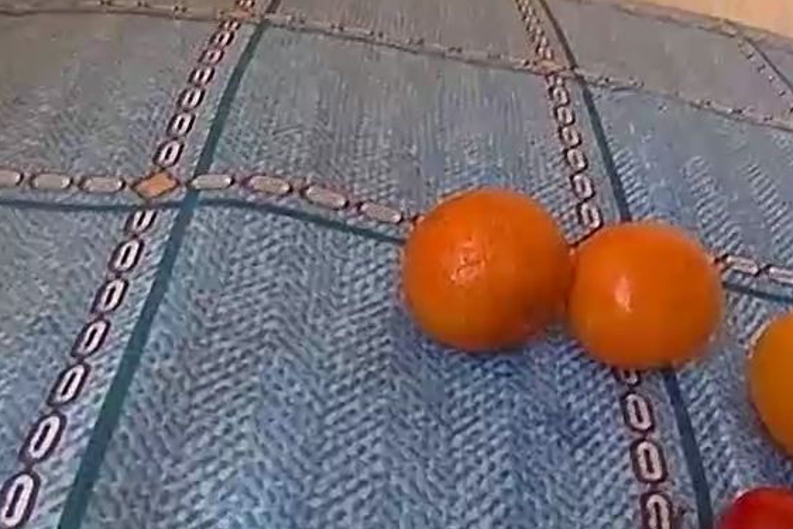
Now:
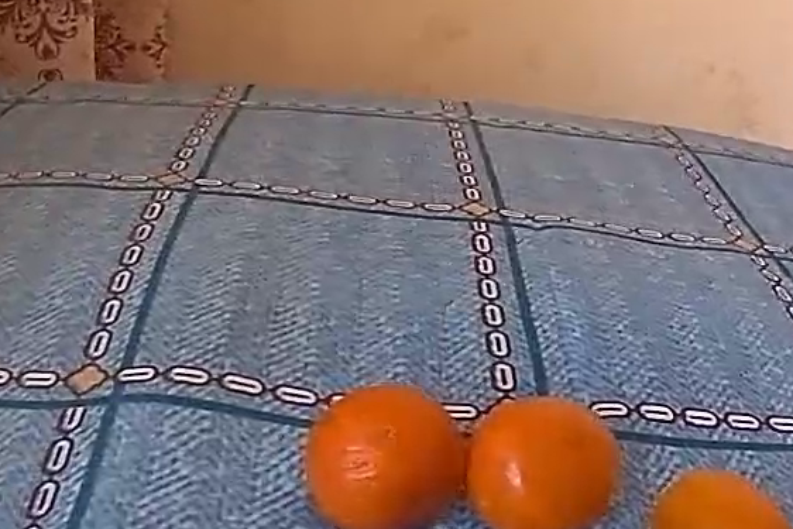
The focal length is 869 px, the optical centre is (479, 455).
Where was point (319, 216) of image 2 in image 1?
[394, 56]
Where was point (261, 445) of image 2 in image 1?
[347, 255]
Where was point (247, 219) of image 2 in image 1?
[321, 52]
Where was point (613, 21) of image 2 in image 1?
out of view
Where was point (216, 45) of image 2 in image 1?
out of view
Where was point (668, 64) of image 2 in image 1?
out of view
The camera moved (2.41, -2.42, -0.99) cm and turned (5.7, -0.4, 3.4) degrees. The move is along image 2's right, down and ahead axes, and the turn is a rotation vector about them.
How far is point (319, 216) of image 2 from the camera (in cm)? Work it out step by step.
Same point in image 1: (394, 56)
Lens distortion: too large to triangulate
Depth ≈ 32.4 cm
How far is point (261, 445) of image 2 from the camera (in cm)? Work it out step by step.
Same point in image 1: (347, 255)
Lens distortion: small
Without the rotation = (347, 255) rotated by (-5.7, 0.4, -3.4) degrees = (347, 352)
Parallax in y = 352 - 445 = -93 px
Pixels from centre = 352 - 455 = -103 px
Depth = (focal length * move down - pixels from centre * move ahead) / parallax = (869 * (-2.42) - (-103) * (-0.99)) / (-93) = (-2102.98 - 101.97) / (-93) = -2204.95 / (-93) = 23.7 cm
